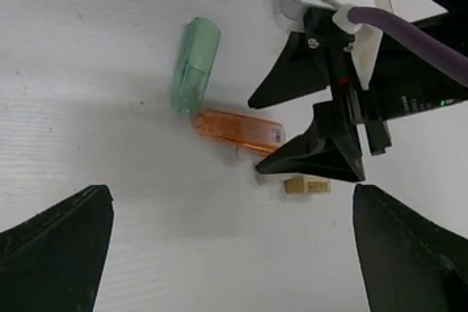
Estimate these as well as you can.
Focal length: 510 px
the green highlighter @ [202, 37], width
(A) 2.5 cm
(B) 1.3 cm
(A)
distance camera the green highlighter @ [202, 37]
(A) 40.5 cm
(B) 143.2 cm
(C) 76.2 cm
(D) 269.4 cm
(A)
